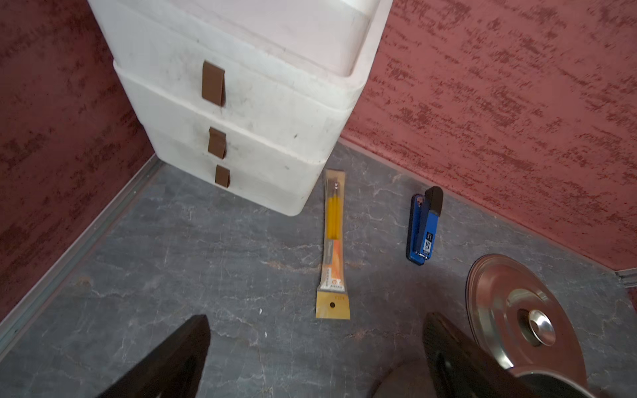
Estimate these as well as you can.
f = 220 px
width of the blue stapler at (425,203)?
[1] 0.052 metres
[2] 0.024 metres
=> 1
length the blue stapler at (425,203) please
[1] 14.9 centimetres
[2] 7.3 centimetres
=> 1
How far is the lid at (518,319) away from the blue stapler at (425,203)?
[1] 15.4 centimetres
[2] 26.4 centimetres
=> 2
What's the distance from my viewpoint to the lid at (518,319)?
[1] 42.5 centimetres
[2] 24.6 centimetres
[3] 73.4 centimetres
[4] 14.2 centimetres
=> 1
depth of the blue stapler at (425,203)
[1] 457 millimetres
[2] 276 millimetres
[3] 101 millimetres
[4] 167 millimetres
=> 1
